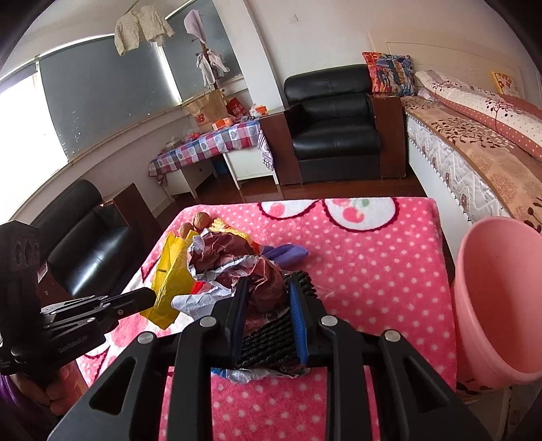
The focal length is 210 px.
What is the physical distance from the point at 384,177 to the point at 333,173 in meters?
0.342

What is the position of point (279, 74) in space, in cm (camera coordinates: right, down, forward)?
(9.3, -144.1, 154.0)

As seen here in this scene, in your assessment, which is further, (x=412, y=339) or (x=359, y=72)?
(x=359, y=72)

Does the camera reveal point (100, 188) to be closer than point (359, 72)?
No

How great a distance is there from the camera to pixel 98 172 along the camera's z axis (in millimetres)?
1319

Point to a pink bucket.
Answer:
(495, 299)

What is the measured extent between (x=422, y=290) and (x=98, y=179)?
2.087m

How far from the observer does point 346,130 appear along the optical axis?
1.122 meters

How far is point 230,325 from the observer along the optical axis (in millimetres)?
79

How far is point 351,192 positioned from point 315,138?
40.6 cm

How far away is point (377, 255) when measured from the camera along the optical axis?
0.765ft

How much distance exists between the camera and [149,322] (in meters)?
0.255

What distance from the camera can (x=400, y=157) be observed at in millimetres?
1050

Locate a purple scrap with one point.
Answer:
(288, 253)

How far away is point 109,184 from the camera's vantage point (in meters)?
1.440

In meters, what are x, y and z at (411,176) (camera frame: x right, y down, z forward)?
(0.938, -0.362, 1.119)

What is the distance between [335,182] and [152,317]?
1377 millimetres

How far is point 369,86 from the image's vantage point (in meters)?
1.161
